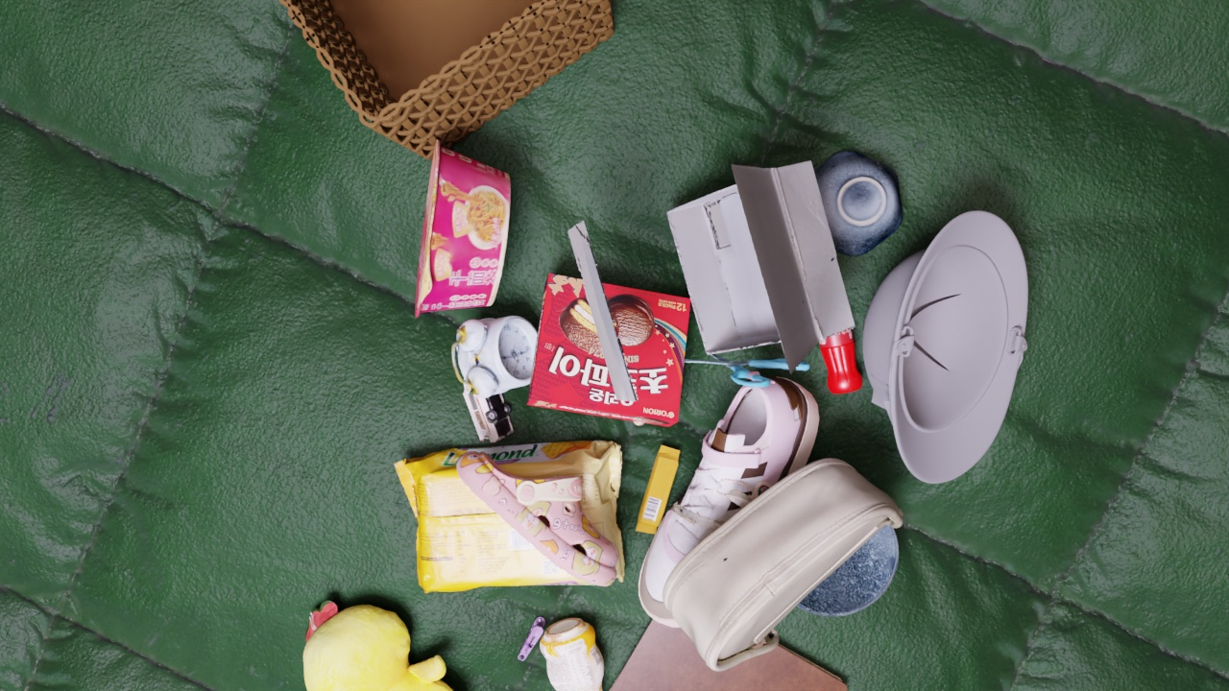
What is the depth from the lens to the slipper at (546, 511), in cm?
87.7
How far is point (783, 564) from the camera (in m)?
0.79
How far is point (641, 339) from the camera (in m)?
0.90
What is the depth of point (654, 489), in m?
0.96
